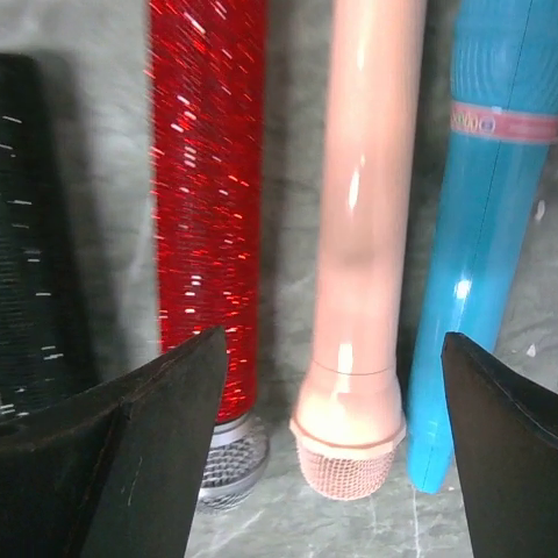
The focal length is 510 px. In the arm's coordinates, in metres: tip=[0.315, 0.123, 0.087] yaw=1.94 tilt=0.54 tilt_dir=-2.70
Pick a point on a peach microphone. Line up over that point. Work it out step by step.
Peach microphone: at (348, 419)
Going straight down, the gripper lands at: (341, 289)
Error right in the image ≈ 0.003 m
Error up in the image ≈ -0.050 m
Image right, in the arm's axes = (cos(yaw), sin(yaw)) = (cos(1.94), sin(1.94)) = (-0.361, 0.933)
Image up, in the arm's axes = (-sin(yaw), cos(yaw)) = (-0.933, -0.361)
Move = error right × image right + error up × image up = 0.003 × (-0.361, 0.933) + (-0.050) × (-0.933, -0.361) = (0.046, 0.021) m
Target = tip + move = (0.315, 0.123) + (0.046, 0.021) = (0.361, 0.144) m
Length of the move = √(0.046² + 0.021²) = 0.051 m
Lined up before the move (within 0.02 m)? 0.051 ≥ 0.02, so no
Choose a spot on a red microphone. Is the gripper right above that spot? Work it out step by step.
Red microphone: at (207, 34)
Going straight down, the gripper lands at: (341, 289)
Error right in the image ≈ -0.041 m
Error up in the image ≈ 0.088 m
Image right, in the arm's axes = (cos(yaw), sin(yaw)) = (cos(1.94), sin(1.94)) = (-0.361, 0.933)
Image up, in the arm's axes = (-sin(yaw), cos(yaw)) = (-0.933, -0.361)
Move = error right × image right + error up × image up = -0.041 × (-0.361, 0.933) + 0.088 × (-0.933, -0.361) = (-0.067, -0.070) m
Target = tip + move = (0.315, 0.123) + (-0.067, -0.070) = (0.248, 0.053) m
Length of the move = √((-0.067)² + (-0.070)²) = 0.097 m
Lined up (within 0.02 m)? 0.097 ≥ 0.02, so no
